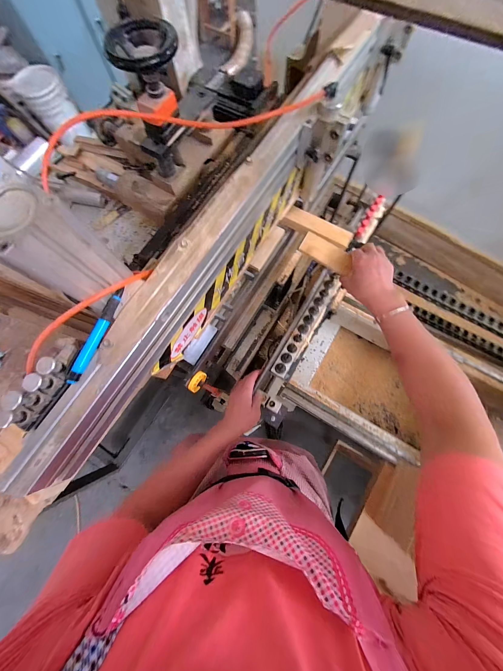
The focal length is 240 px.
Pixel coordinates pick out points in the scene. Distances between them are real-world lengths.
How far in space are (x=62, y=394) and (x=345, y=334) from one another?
1359 millimetres

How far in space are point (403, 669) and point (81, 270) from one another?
0.414m

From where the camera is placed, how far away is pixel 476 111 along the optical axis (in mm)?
1218

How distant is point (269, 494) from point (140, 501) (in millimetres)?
197

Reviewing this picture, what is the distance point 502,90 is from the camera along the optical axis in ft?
3.639

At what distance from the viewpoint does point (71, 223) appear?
0.701 ft

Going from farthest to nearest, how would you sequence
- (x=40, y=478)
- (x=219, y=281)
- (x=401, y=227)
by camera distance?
(x=401, y=227) → (x=219, y=281) → (x=40, y=478)

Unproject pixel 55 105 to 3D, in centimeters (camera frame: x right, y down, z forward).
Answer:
(-151.5, -177.5, 182.8)

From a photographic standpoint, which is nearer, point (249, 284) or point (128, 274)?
point (128, 274)

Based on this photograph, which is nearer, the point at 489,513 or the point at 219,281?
the point at 489,513

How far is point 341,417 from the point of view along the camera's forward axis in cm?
106.0

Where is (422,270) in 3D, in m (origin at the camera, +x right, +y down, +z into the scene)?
(1.095, -0.417, 1.510)

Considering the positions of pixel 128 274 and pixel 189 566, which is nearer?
pixel 189 566

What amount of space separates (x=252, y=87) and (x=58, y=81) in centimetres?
220.7

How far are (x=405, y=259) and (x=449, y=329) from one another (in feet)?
1.755

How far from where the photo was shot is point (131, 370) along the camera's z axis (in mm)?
311

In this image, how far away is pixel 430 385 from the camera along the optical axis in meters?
0.329

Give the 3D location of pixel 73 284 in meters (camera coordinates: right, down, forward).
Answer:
(-0.188, -0.054, 0.250)

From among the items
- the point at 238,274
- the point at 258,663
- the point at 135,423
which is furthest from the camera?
the point at 135,423

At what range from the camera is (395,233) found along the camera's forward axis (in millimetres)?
1490

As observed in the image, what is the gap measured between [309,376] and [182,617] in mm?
1208

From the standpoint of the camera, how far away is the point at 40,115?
182.1 cm

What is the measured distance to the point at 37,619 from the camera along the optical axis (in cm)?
18.3
